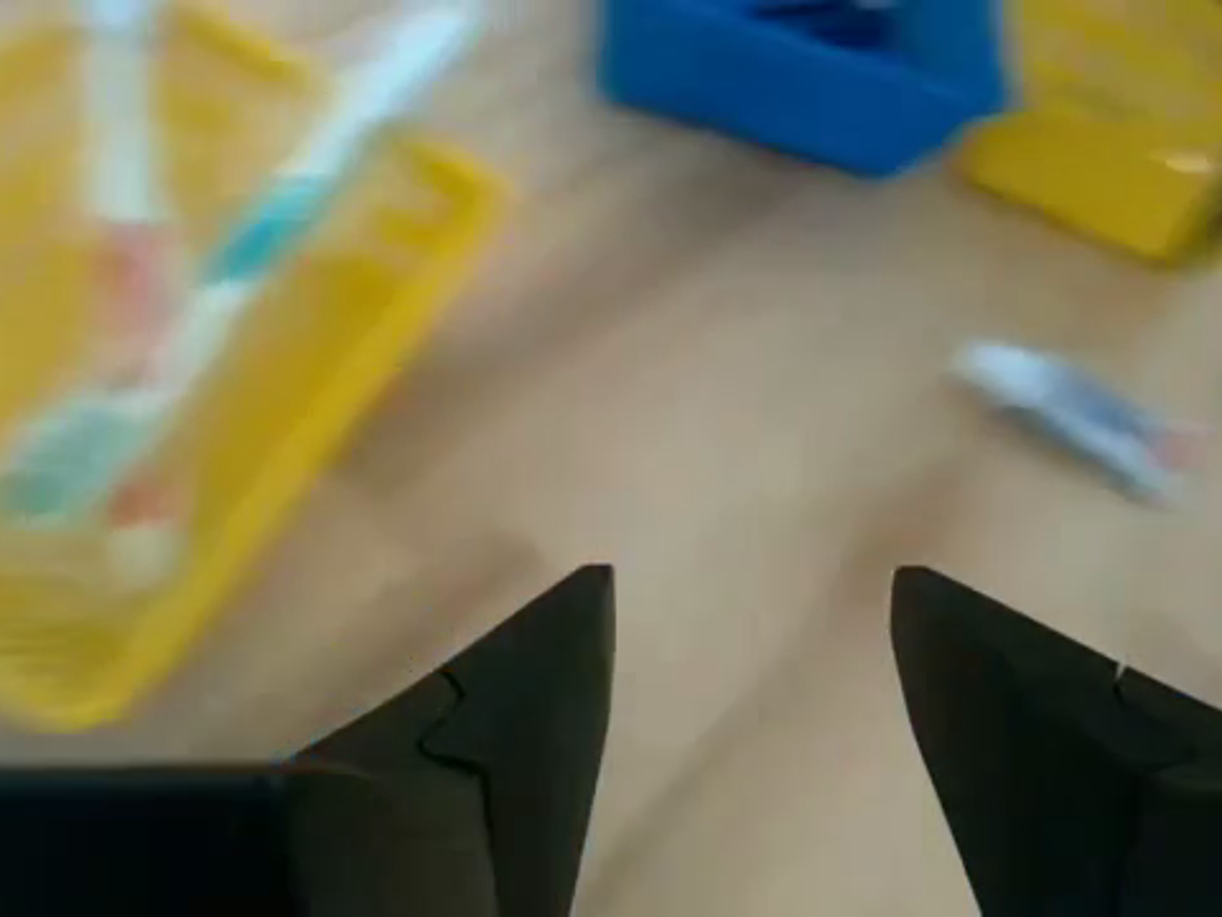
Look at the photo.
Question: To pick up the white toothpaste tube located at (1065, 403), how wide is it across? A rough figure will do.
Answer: I'd put it at 25 mm.

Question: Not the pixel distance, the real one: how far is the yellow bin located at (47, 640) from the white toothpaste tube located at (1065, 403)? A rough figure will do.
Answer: It comes to 302 mm.

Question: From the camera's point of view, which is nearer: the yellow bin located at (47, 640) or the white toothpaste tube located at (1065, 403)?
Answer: The yellow bin, I think.

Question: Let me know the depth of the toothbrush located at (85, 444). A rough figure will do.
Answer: It's 177 mm away.

